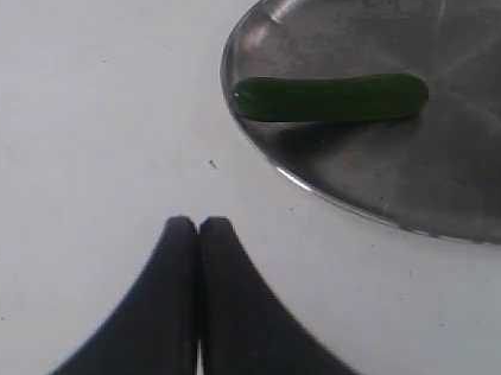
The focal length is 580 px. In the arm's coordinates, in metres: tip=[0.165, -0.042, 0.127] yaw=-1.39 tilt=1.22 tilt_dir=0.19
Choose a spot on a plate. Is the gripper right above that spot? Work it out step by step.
Plate: at (477, 169)
Going straight down, the gripper lands: below the picture
Error right in the picture ~ 0.138 m
Error up in the picture ~ 0.133 m
Picture right, in the arm's axes = (cos(yaw), sin(yaw)) = (cos(-1.39), sin(-1.39)) = (0.180, -0.984)
Picture up, in the arm's axes = (-sin(yaw), cos(yaw)) = (0.984, 0.180)
Move = error right * picture right + error up * picture up = 0.138 * (0.180, -0.984) + 0.133 * (0.984, 0.180) = (0.156, -0.112) m
New position = tip + move = (0.165, -0.042) + (0.156, -0.112) = (0.321, -0.154) m
Length of the move = sqrt(0.156**2 + (-0.112)**2) = 0.192 m
Lined up (within 0.02 m)? 0.192 >= 0.02, so no
